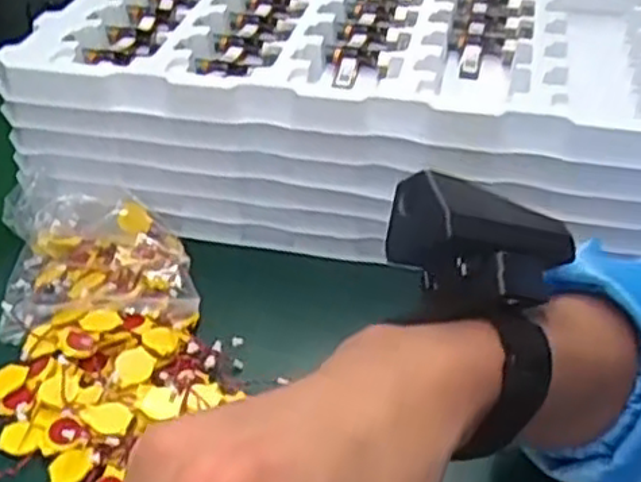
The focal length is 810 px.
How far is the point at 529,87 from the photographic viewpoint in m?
0.486

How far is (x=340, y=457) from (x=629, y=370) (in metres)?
0.158

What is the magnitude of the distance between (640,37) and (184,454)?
0.456m

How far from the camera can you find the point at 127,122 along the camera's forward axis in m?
0.506

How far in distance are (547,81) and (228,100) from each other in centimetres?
18.7

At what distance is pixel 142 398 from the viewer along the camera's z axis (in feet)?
1.343

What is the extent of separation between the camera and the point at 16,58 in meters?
0.516

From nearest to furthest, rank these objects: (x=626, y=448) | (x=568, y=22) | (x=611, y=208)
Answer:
1. (x=626, y=448)
2. (x=611, y=208)
3. (x=568, y=22)

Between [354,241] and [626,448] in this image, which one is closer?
[626,448]

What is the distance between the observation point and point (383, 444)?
225mm

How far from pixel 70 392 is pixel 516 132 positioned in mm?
278

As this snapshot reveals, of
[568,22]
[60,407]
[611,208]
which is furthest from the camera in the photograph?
[568,22]

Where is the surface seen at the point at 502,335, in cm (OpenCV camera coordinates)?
(6.2, 3.3, 27.8)

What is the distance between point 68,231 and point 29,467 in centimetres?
17.7

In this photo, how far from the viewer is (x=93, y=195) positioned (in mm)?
546

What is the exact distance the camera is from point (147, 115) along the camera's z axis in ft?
1.634

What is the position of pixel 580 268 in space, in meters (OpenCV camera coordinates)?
(0.105, 0.012, 0.330)

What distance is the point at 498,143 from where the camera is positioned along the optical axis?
1.517 feet

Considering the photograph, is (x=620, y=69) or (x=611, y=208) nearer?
(x=611, y=208)

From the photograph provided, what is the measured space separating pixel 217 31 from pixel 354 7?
10.7cm

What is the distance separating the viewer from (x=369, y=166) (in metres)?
0.487

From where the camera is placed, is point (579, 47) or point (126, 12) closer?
point (579, 47)

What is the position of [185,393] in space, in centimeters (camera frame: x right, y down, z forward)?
(-7.0, 7.9, 41.0)
